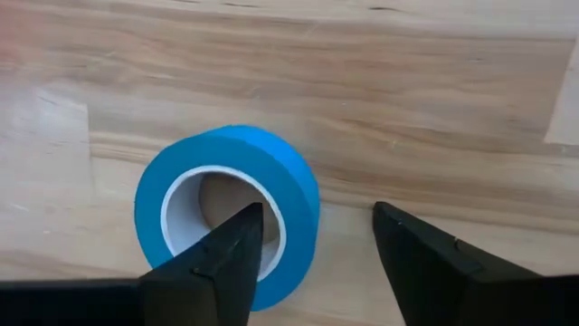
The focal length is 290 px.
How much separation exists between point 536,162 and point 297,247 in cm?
8.6

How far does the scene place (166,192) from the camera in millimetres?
98

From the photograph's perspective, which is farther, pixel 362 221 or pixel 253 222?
pixel 362 221

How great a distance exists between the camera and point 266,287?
10.6cm

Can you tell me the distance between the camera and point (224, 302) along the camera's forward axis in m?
0.064

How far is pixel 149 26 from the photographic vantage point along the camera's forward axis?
0.109m

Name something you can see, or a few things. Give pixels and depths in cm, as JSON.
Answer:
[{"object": "small blue tape roll", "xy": [225, 209], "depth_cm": 12.0}]

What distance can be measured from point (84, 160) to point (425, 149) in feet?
0.460

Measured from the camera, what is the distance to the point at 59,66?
11.9cm

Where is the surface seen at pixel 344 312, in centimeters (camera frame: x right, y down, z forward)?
(2.1, 6.2, 12.1)

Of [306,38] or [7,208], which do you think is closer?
[306,38]

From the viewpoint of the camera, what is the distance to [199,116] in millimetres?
114

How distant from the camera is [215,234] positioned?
0.078 m

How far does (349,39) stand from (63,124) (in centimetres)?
12.4

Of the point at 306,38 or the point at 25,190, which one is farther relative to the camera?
the point at 25,190

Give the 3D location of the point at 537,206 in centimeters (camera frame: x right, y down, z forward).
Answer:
(8.4, 1.5, 9.9)

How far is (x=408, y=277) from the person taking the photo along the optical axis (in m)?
0.080

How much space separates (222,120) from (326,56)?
4.5cm
